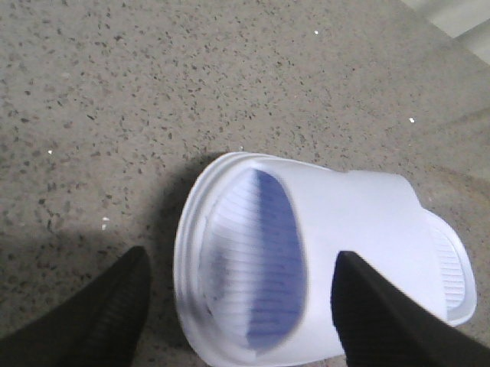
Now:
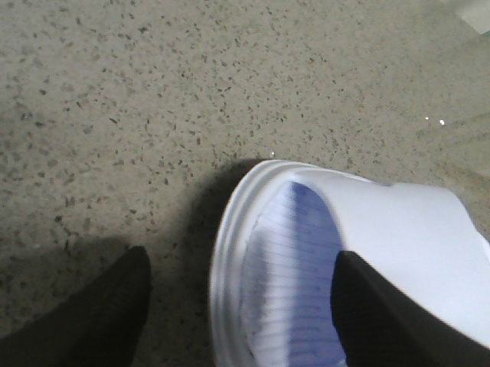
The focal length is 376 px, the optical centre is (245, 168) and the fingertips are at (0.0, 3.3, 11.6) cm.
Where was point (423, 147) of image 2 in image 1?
[391, 143]
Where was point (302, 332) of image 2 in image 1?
[265, 303]
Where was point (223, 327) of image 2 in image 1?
[185, 292]
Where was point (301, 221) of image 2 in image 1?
[265, 206]
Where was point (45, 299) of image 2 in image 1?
[31, 270]
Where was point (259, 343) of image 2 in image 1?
[221, 308]
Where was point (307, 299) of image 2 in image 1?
[271, 275]
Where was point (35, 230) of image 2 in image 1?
[21, 211]
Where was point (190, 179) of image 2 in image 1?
[162, 169]
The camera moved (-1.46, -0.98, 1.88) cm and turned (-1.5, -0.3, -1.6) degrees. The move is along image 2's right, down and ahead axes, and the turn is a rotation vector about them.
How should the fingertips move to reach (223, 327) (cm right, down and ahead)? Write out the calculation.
Same point in image 1: (185, 292)
Lens distortion: small
With the camera's turn undone = (185, 292) rotated by (1.5, 0.3, 1.6) degrees = (184, 279)
Shift in y = 279 - 327 = -48 px
Pixels from centre = 279 - 168 = 111 px
Depth = (focal length · move down - pixels from centre · move ahead) / shift = (376 · (-0.98) - 111 · 1.88) / (-48) = (-368.48 - 208.68) / (-48) = -577.16 / (-48) = 12.0 cm
Right of the camera = (x - centre x) · depth / focal length = (223 - 245) · 12.0 / 376 = -0.7 cm
Down from the camera = (y - centre y) · depth / focal length = (327 - 168) · 12.0 / 376 = 5.1 cm
Offset = (right, down, depth) - fingertips = (-0.7, 5.1, 12.0) - (0.0, 3.3, 11.6) = (-0.7, 1.8, 0.4) cm
Would closing now pinch that exact spot? maybe
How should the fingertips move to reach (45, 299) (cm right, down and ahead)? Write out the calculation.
Same point in image 1: (31, 270)
Lens distortion: small
With the camera's turn undone = (31, 270) rotated by (1.5, 0.3, 1.6) degrees = (32, 253)
Shift in y = 253 - 299 = -46 px
Pixels from centre = 253 - 168 = 85 px
Depth = (focal length · move down - pixels from centre · move ahead) / shift = (376 · (-0.98) - 85 · 1.88) / (-46) = (-368.48 - 159.8) / (-46) = -528.28 / (-46) = 11.5 cm
Right of the camera = (x - centre x) · depth / focal length = (45 - 245) · 11.5 / 376 = -6.1 cm
Down from the camera = (y - centre y) · depth / focal length = (299 - 168) · 11.5 / 376 = 4.0 cm
Offset = (right, down, depth) - fingertips = (-6.1, 4.0, 11.5) - (0.0, 3.3, 11.6) = (-6.1, 0.7, -0.1) cm
Would closing now pinch that exact spot? no
